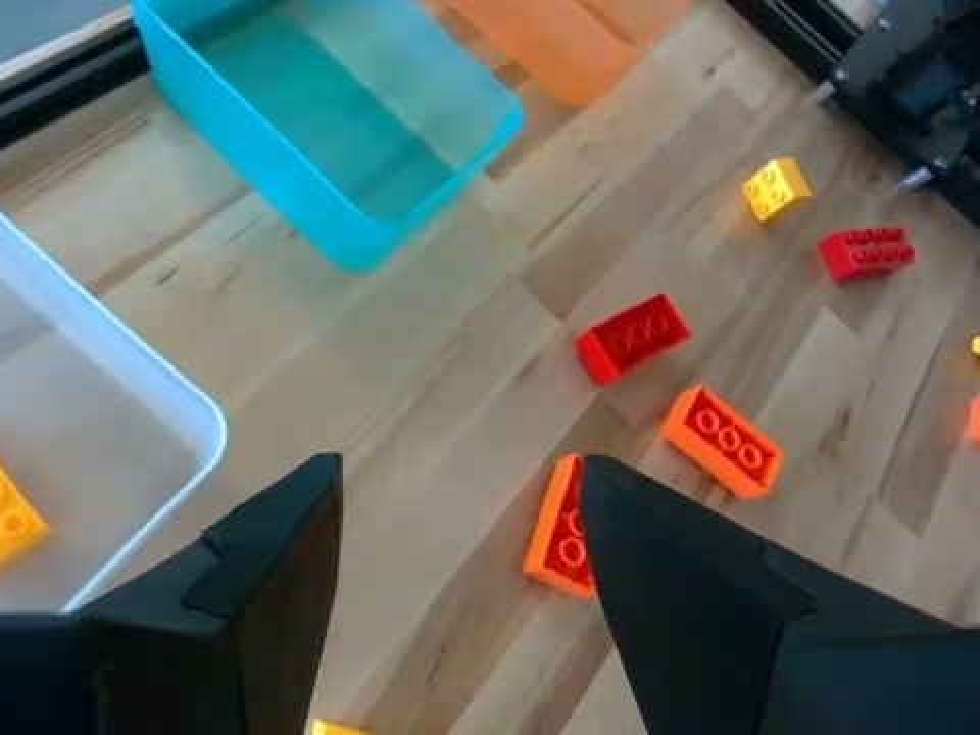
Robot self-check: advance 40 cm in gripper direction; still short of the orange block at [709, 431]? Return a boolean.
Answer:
false
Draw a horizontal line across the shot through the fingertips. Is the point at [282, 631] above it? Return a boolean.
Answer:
false
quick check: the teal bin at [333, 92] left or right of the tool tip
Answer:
left
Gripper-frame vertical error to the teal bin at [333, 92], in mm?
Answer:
up by 80
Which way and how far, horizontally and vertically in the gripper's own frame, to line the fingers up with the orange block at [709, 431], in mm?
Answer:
right by 160 and down by 105
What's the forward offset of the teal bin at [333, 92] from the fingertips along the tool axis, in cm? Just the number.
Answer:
35
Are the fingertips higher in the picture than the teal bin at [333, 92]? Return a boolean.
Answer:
false
